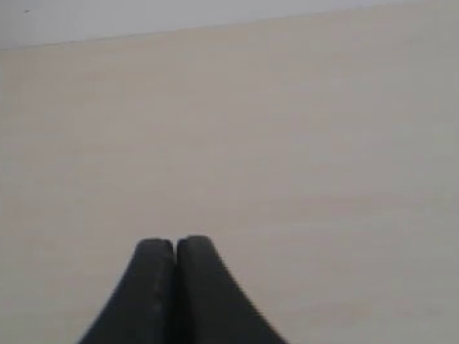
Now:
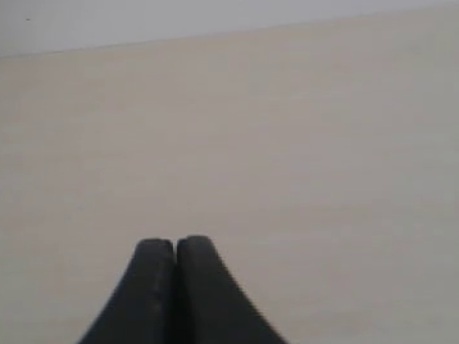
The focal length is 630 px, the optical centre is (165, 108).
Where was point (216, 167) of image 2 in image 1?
[215, 159]
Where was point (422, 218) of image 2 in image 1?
[422, 210]
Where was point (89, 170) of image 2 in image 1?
[88, 162]
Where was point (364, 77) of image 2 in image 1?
[364, 69]
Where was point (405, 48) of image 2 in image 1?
[406, 40]
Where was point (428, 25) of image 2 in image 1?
[429, 17]
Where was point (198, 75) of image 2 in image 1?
[197, 67]
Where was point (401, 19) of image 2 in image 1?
[402, 11]
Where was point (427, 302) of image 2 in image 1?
[426, 293]
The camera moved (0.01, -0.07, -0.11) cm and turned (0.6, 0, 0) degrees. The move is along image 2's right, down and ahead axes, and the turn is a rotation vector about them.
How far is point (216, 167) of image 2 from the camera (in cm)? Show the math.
In image 1: (215, 159)
Lens distortion: small
With the camera's turn undone = (215, 159) rotated by (-0.6, 0, 0) degrees = (215, 166)
Shift in x = 215 - 216 = -1 px, too small to triangulate
Estimated depth ≈ 47.5 cm
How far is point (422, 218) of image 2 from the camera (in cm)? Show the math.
In image 1: (422, 210)
Lens distortion: small
With the camera's turn undone = (422, 210) rotated by (-0.6, 0, 0) degrees = (422, 217)
Shift in y = 217 - 218 = -1 px, too small to triangulate
Estimated depth ≈ 40.7 cm
